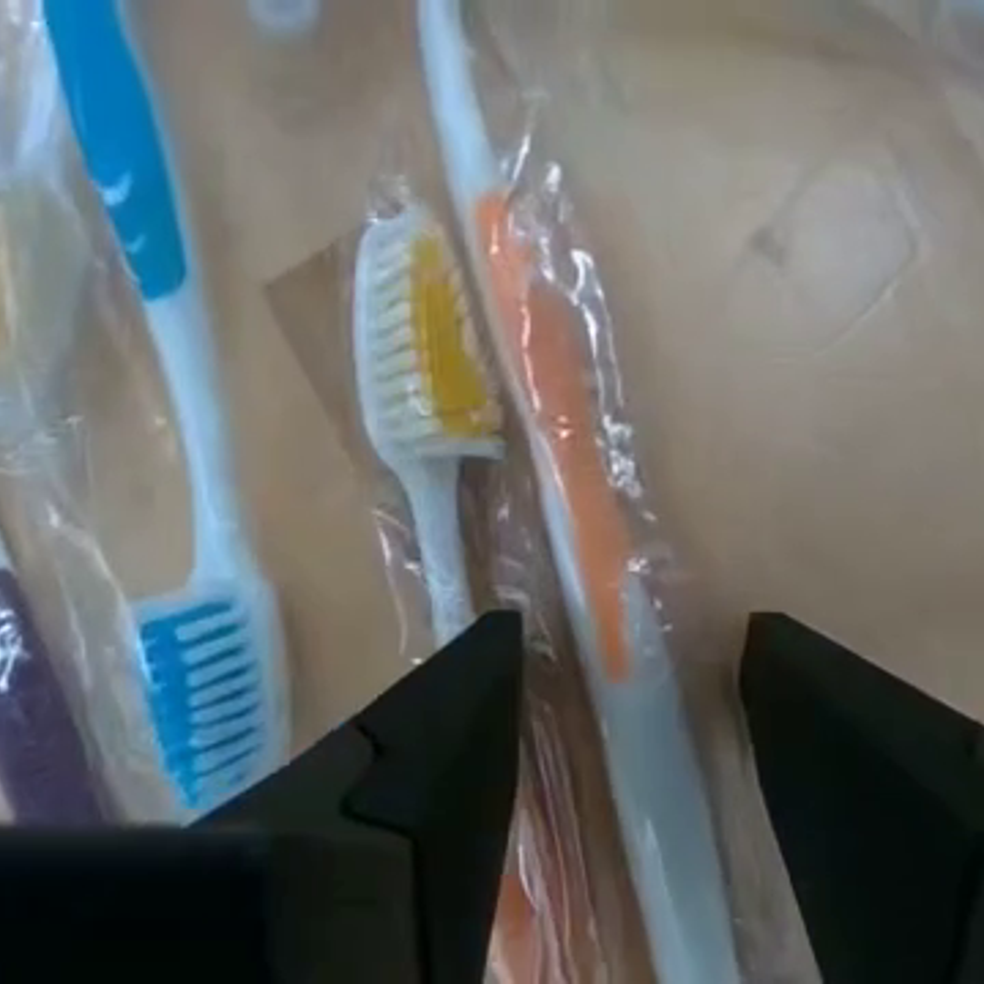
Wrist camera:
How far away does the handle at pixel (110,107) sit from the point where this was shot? 99 mm
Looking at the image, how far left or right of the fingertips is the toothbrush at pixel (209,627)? 51 mm left
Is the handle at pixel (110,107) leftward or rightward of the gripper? left
